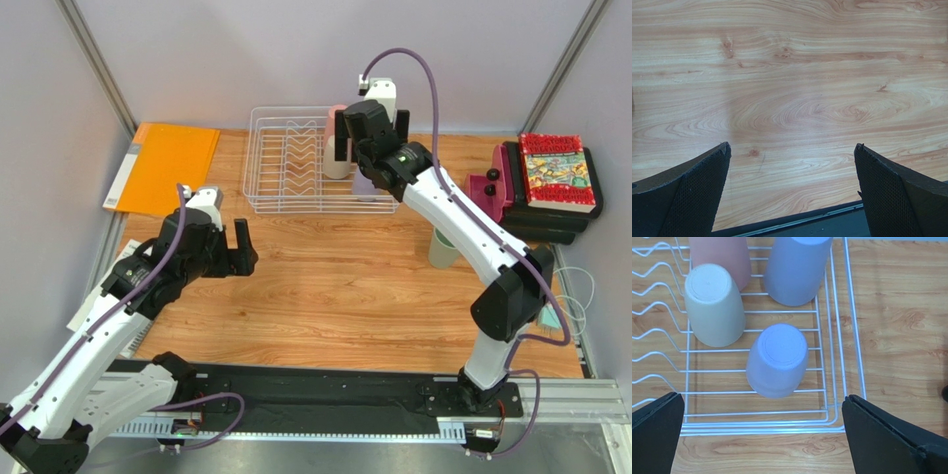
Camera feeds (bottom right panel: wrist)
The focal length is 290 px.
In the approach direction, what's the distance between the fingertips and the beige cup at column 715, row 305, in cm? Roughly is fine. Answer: about 17 centimeters
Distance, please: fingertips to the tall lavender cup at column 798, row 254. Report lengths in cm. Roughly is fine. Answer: about 24 centimeters
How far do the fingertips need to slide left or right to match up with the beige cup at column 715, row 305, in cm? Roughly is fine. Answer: 5 centimeters to the left
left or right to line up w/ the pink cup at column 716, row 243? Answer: left
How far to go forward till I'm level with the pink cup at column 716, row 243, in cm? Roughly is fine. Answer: about 24 centimeters
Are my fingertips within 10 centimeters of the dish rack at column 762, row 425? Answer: nope
